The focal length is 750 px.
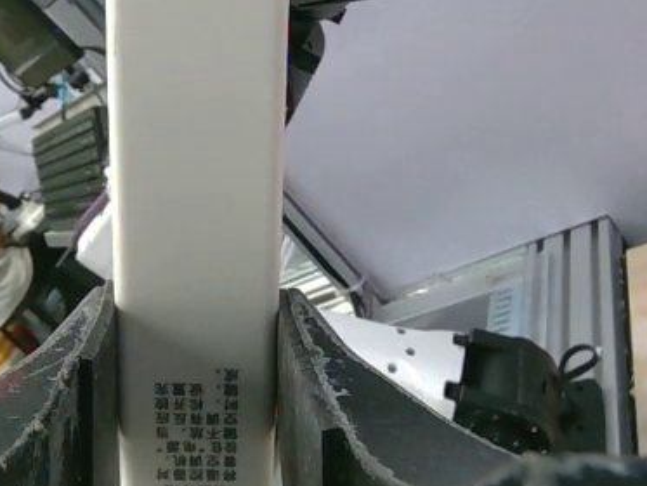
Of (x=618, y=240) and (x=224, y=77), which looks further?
(x=618, y=240)

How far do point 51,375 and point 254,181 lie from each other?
45mm

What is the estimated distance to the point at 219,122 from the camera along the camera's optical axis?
12.1cm

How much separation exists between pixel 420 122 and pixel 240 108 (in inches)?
27.06

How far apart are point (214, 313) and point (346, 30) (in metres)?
0.65

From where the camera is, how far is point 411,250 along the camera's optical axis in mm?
913

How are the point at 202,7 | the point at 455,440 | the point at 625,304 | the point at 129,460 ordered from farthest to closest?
the point at 625,304 > the point at 129,460 > the point at 202,7 > the point at 455,440

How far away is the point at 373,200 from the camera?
0.88 metres

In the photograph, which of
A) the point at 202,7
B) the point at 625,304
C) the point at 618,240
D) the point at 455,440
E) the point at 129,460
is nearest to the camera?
the point at 455,440

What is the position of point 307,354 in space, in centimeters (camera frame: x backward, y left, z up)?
(-11.7, 0.3, -1.7)

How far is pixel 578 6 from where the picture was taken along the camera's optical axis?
67.5 cm

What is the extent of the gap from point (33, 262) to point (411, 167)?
2487 mm

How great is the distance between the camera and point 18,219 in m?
2.96

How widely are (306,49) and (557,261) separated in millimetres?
504

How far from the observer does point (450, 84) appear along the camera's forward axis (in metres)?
0.76

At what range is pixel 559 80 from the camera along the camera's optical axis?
725 mm

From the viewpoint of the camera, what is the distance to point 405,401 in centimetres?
9.7

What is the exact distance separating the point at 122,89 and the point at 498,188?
74.1 centimetres

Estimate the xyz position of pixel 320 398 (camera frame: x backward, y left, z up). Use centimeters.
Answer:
(-10.2, 0.1, -2.1)

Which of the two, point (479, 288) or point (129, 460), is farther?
point (479, 288)

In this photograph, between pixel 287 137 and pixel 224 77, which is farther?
pixel 287 137

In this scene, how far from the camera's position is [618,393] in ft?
2.16

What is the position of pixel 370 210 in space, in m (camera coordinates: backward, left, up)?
(-0.887, -0.052, 0.038)
